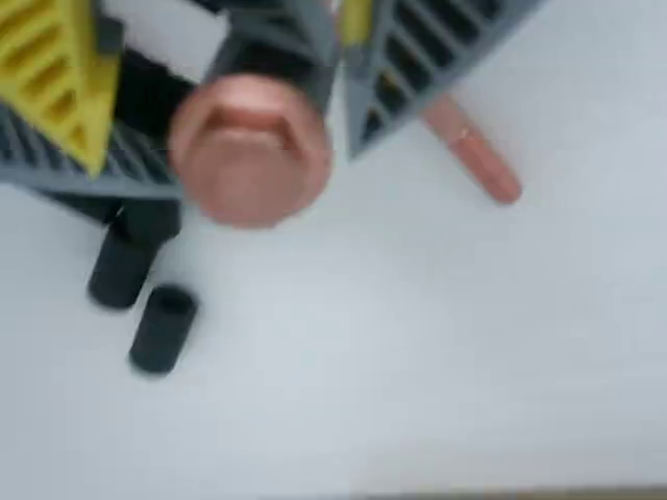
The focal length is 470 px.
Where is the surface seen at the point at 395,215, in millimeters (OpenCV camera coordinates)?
(48, -27, 359)

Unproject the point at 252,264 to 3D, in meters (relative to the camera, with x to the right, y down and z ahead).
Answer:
(-0.063, 0.011, 0.367)

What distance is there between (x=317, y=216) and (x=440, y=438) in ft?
0.609

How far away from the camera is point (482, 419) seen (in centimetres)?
27.6

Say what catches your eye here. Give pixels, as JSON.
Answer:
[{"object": "copper round-headed bolt", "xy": [251, 151]}]

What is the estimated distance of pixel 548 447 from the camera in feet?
0.863

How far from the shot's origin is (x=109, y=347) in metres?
0.321

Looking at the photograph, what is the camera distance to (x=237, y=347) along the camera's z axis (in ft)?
1.044

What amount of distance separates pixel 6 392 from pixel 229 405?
0.476 ft

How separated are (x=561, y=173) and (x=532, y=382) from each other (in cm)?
14.9

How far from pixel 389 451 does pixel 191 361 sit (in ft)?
0.458

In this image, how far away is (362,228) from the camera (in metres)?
0.364

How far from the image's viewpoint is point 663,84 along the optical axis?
1.007ft

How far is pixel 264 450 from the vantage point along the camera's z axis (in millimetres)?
266

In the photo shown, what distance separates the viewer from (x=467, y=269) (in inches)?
13.71
